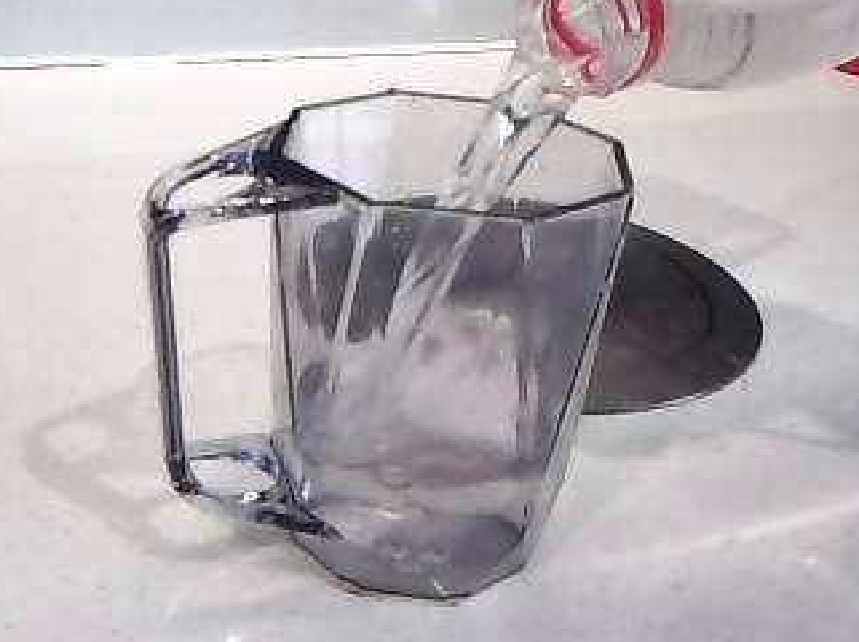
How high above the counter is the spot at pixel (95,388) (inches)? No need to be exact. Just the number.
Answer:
0
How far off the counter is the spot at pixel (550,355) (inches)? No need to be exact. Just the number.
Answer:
3
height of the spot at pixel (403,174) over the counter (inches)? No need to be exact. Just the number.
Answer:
3
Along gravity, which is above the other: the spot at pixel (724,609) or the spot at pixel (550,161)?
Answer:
spot at pixel (550,161)
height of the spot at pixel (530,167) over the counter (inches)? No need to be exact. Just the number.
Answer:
4
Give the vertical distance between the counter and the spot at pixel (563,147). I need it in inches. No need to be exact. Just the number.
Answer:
4
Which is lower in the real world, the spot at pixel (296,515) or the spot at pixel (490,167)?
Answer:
spot at pixel (296,515)
